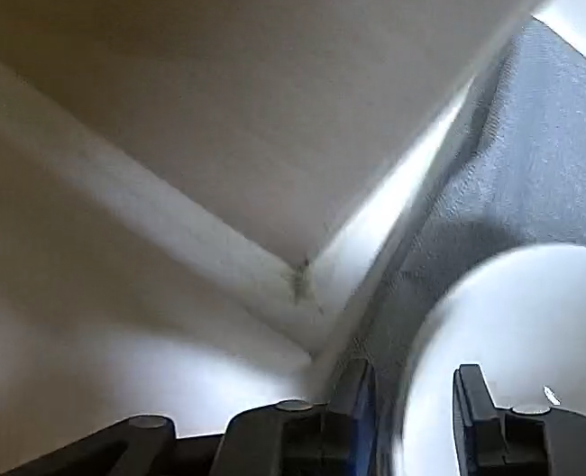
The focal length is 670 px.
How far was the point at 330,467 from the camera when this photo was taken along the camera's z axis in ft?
0.34

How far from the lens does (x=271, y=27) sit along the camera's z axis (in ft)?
0.33

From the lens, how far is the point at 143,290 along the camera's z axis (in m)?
0.19

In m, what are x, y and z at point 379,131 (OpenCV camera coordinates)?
(0.014, -0.017, 0.107)

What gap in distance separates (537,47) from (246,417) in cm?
22.0

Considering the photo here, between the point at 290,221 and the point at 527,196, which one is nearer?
the point at 290,221

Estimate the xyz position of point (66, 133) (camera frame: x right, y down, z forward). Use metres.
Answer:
(-0.054, -0.024, 0.153)

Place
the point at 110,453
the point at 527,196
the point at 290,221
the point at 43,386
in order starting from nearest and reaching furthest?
the point at 110,453, the point at 290,221, the point at 43,386, the point at 527,196

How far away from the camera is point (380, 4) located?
86 mm

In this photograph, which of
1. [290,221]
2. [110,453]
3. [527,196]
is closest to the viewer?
[110,453]

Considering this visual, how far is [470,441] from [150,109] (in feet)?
0.29

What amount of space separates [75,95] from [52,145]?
0.052ft

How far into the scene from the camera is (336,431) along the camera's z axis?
0.346ft

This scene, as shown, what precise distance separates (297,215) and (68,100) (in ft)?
0.20

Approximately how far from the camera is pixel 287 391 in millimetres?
192

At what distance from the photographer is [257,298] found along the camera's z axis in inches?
6.23

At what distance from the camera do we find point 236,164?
134 mm

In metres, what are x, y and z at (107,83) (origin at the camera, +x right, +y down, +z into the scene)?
(-0.039, -0.031, 0.135)

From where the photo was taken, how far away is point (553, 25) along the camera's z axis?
28.0 centimetres

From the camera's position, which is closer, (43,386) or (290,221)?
(290,221)

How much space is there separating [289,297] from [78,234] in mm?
69

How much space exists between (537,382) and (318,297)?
0.07 meters
